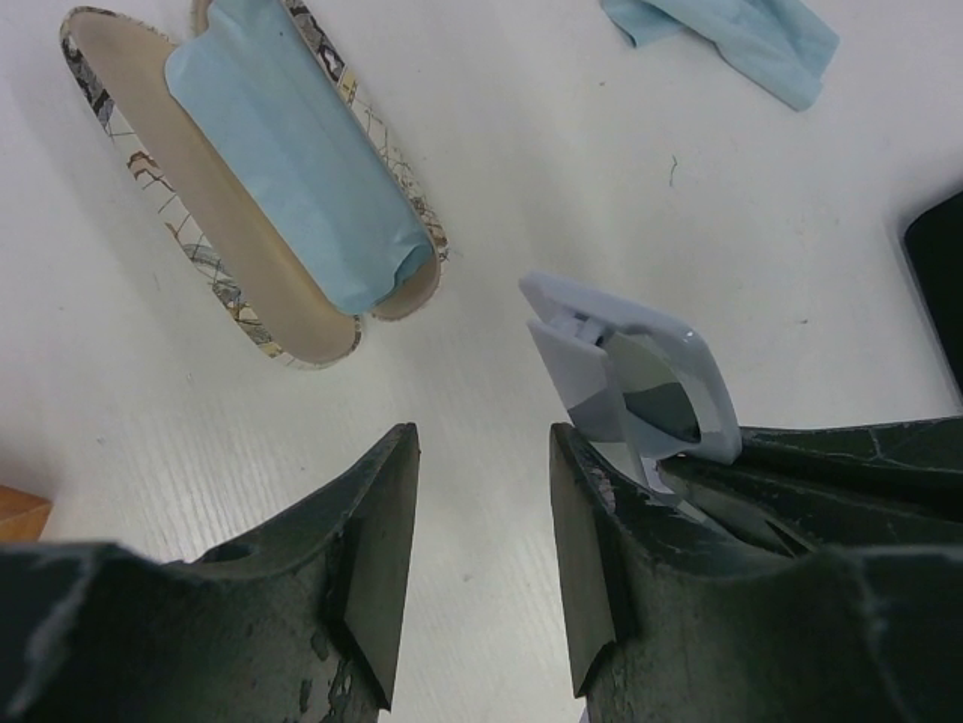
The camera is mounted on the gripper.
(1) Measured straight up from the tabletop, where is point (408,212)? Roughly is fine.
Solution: ~0.05 m
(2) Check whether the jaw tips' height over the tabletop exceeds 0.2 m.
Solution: nope
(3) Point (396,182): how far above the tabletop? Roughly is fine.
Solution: ~0.05 m
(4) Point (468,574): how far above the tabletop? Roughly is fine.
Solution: ~0.00 m
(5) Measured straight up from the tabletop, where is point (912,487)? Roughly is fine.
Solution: ~0.19 m
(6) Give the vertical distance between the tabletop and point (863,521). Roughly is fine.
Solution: ~0.19 m
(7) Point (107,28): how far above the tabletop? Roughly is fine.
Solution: ~0.04 m
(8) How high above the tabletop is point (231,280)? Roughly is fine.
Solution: ~0.05 m
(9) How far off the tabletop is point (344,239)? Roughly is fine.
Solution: ~0.02 m
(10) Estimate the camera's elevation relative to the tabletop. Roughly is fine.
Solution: ~0.28 m
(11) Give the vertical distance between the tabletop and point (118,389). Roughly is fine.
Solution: ~0.00 m
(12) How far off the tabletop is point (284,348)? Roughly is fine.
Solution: ~0.05 m
